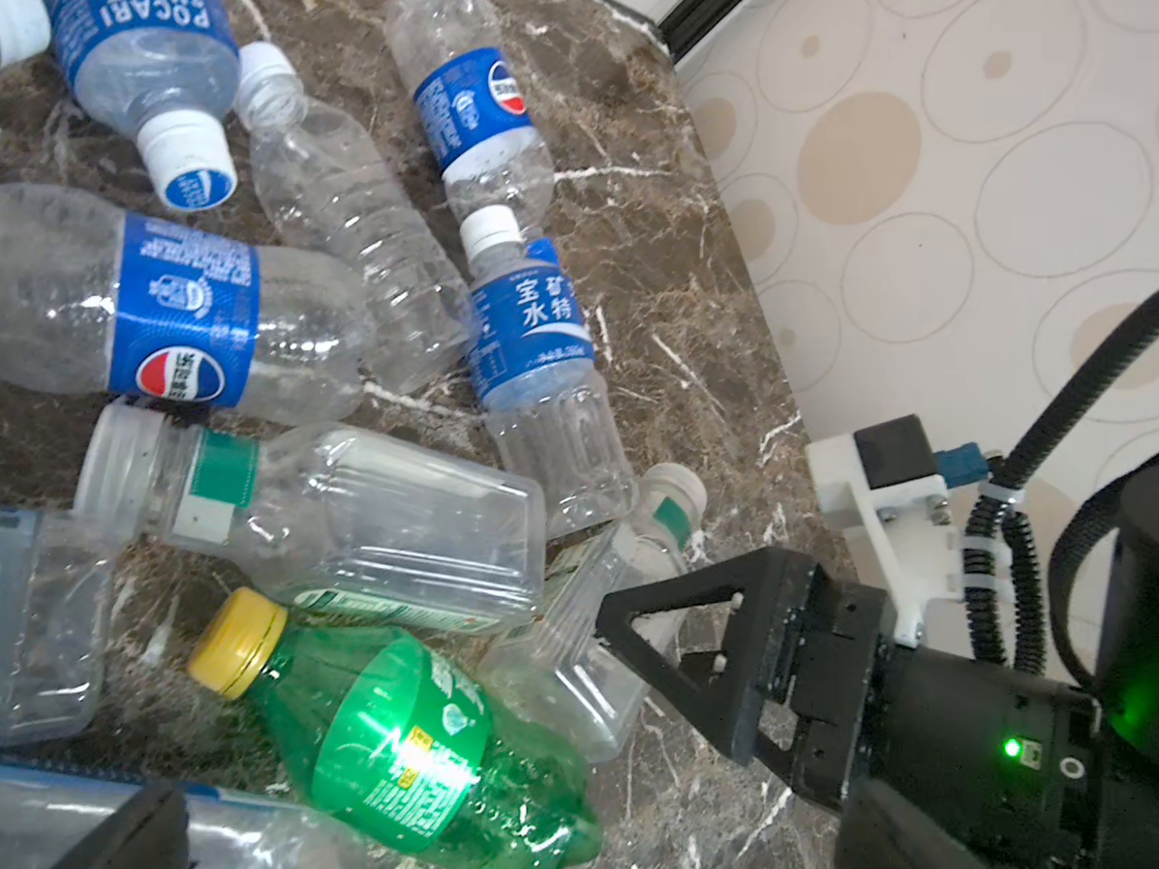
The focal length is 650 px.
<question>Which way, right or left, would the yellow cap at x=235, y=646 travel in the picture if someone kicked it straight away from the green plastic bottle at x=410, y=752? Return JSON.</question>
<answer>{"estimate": "left"}</answer>
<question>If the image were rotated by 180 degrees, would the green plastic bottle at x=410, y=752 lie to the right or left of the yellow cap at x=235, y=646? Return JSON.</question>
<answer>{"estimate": "left"}</answer>
